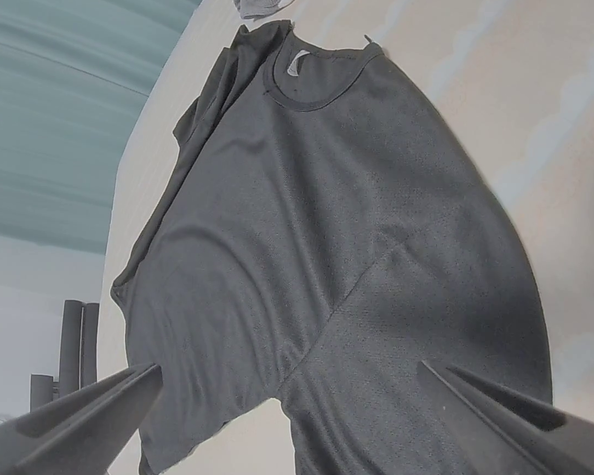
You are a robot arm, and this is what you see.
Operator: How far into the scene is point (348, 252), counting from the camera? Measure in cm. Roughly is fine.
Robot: 17 cm
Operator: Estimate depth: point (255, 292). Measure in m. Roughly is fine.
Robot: 0.23 m
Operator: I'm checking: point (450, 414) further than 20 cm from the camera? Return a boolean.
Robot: false
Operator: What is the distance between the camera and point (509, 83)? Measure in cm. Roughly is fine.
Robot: 12 cm
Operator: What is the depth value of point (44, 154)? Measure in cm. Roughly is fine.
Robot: 142 cm
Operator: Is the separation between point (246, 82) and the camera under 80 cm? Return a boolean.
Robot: true
